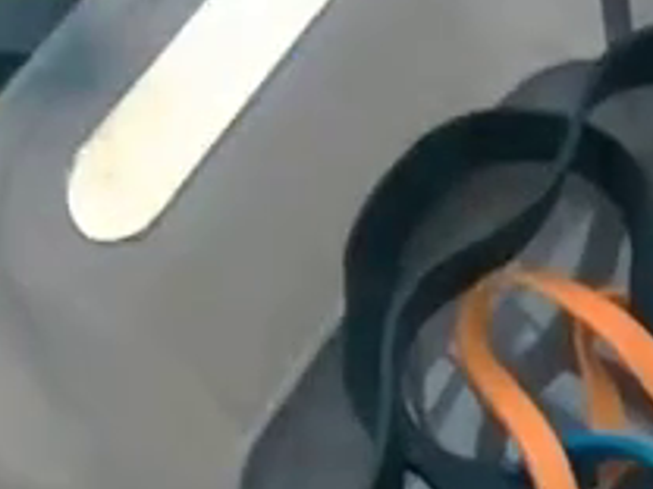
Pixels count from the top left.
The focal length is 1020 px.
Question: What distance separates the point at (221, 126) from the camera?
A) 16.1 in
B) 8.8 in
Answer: B

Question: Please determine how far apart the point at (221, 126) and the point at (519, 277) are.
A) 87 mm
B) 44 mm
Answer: A

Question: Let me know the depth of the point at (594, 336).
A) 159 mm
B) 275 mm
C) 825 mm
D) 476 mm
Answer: A

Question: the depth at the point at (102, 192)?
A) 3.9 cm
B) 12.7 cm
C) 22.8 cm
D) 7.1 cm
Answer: C

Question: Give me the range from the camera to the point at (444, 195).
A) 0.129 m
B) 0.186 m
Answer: B

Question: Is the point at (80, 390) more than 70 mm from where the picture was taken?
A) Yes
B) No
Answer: A

